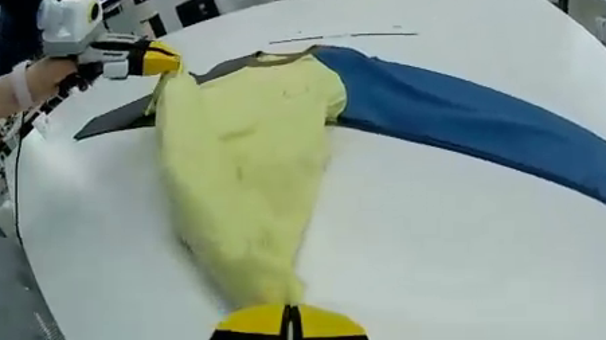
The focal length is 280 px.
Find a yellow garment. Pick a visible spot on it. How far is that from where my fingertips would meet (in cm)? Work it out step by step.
Where the fingertips would meet: pixel (309, 284), depth: about 12.8 cm
Yellow garment: pixel (242, 136), depth: about 23.5 cm
Ahead = object depth - fingertip depth = 23.5 - 12.8 = 10.7 cm
Right of the fingertips: about -4.7 cm
Down from the fingertips: about -8.3 cm
Straight-line distance = sqrt(ahead^2 + right^2 + down^2) = sqrt(10.7^2 + (-4.7)^2 + (-8.3)^2) = 14.3 cm
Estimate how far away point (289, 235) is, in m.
0.165
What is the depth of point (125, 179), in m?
0.296
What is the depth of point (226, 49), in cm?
60.6
